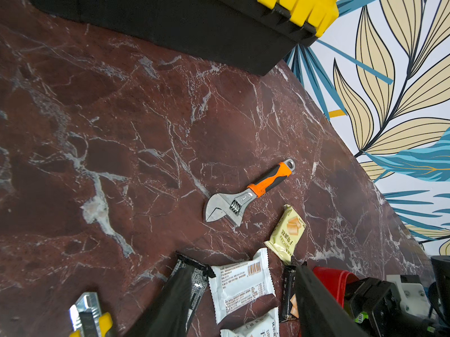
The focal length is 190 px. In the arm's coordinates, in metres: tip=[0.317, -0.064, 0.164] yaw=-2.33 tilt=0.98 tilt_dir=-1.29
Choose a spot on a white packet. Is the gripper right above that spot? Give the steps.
White packet: at (242, 286)
Spot straight below the gripper: (160, 254)
Error right in the image ≈ 0.097 m
Error up in the image ≈ -0.039 m
Image right, in the arm's axes = (cos(yaw), sin(yaw)) = (cos(-2.33), sin(-2.33)) = (-0.688, -0.725)
Image up, in the arm's axes = (-sin(yaw), cos(yaw)) = (0.725, -0.688)
Move = error right * image right + error up * image up = 0.097 * (-0.688, -0.725) + (-0.039) * (0.725, -0.688) = (-0.095, -0.043) m
New position = tip + move = (0.317, -0.064) + (-0.095, -0.043) = (0.222, -0.107) m
Length of the move = sqrt((-0.095)^2 + (-0.043)^2) = 0.104 m
Lined up (within 0.02 m)? 0.104 >= 0.02, so no
